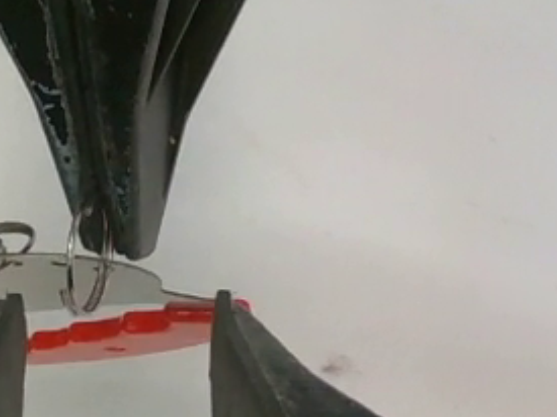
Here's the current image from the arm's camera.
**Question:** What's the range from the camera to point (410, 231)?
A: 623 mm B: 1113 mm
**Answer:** A: 623 mm

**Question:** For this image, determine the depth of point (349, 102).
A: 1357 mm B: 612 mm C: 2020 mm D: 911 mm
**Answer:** B: 612 mm

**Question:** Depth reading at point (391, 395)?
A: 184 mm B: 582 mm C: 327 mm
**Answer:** B: 582 mm

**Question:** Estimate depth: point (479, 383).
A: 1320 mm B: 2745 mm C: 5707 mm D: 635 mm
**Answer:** D: 635 mm

